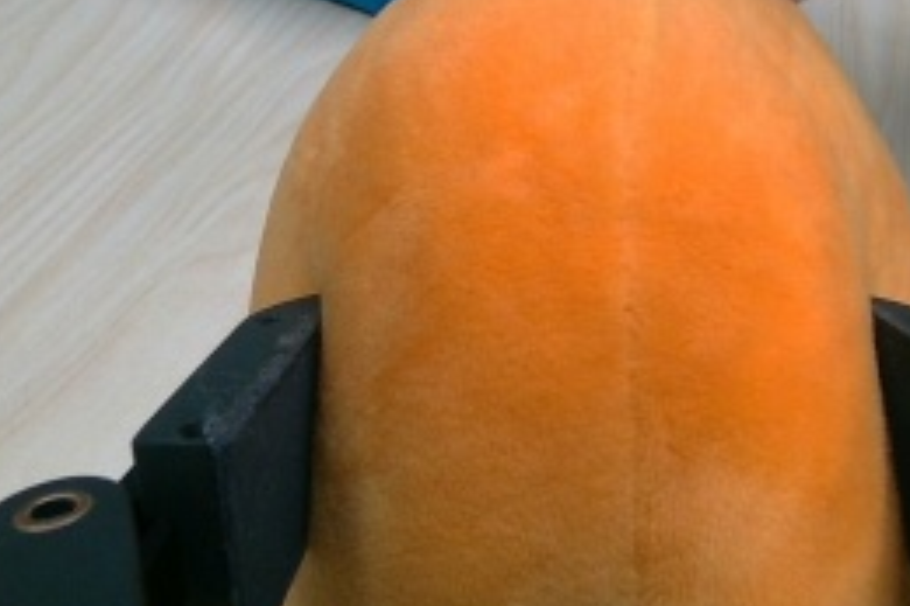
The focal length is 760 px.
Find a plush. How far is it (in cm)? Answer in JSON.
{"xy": [589, 225], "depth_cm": 7.0}
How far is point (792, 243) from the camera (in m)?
0.07
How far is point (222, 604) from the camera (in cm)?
6.5
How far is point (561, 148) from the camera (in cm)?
7.3
